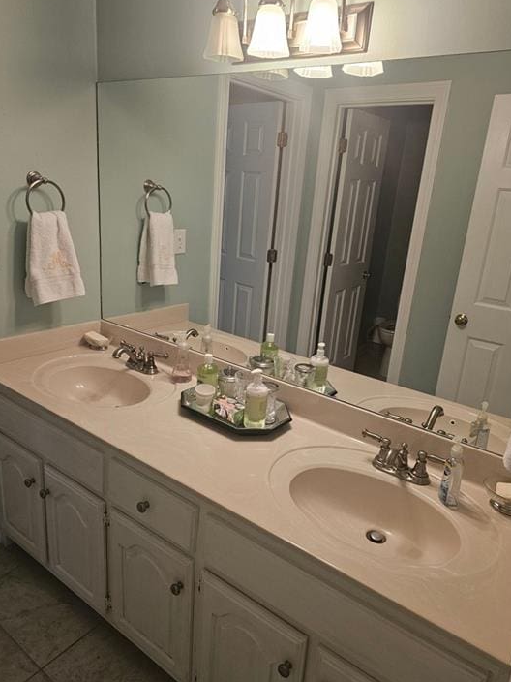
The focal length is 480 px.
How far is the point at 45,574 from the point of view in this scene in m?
1.84

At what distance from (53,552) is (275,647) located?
37.5 inches

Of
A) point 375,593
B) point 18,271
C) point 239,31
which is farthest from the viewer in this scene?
point 18,271

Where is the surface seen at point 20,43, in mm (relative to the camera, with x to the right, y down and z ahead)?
(-760, -965, 1575)

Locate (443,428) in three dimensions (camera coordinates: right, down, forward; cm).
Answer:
(51, 24, 131)

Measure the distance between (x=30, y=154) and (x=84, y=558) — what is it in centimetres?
137

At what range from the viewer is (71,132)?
1794mm

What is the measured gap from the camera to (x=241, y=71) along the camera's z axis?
1.51 meters

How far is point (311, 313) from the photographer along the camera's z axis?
155cm

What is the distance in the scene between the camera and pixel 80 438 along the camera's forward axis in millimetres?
1411

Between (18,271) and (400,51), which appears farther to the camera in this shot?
(18,271)

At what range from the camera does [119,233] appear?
1969 mm

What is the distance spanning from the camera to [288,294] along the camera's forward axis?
5.19 ft

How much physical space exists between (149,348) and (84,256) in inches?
17.9

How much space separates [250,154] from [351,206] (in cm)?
42

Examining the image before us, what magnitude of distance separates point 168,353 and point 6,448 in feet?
2.17

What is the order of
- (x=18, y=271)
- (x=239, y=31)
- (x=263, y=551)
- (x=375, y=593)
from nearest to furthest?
(x=375, y=593) → (x=263, y=551) → (x=239, y=31) → (x=18, y=271)

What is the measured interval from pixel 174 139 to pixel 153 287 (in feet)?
1.89

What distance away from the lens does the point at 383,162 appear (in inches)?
51.0

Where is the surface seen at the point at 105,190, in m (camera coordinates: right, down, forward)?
(-0.60, -0.60, 1.94)

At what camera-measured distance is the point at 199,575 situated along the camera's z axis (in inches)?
46.7

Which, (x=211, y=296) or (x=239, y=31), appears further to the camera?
(x=211, y=296)

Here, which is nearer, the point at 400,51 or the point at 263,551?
the point at 263,551
